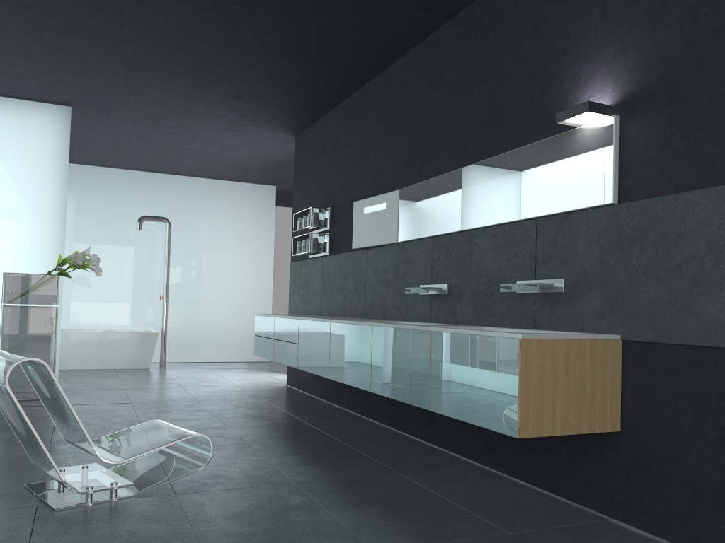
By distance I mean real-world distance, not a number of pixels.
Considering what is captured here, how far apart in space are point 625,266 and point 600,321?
0.37 metres

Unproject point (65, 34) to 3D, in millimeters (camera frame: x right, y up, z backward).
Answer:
(-2899, 2452, -6126)

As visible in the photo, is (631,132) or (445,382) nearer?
(631,132)

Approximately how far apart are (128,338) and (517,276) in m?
8.45

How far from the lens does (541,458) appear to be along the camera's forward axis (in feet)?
14.0

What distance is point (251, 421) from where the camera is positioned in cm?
644

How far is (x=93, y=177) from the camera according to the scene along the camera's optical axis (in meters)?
12.0

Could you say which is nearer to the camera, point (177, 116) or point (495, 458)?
point (495, 458)

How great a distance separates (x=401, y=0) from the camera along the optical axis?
5.26 metres

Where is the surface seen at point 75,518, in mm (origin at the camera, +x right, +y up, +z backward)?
(-1567, -1276, -3426)

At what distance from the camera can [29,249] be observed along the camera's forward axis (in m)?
8.13

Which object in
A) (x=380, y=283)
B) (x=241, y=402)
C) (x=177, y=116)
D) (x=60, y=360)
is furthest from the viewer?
(x=60, y=360)

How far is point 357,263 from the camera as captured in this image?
23.6 feet

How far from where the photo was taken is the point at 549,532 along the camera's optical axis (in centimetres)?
344

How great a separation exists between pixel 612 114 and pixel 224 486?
3389 mm

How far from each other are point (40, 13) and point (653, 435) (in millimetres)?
6021

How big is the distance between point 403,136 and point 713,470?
423cm

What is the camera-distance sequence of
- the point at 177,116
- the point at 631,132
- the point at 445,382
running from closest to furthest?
1. the point at 631,132
2. the point at 445,382
3. the point at 177,116

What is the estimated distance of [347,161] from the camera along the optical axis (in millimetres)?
7662

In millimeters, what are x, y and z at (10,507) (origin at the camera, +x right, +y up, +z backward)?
(-2011, -1270, -3584)

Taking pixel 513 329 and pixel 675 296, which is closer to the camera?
pixel 675 296

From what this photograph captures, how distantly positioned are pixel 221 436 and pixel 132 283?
24.4 ft

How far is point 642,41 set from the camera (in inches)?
143
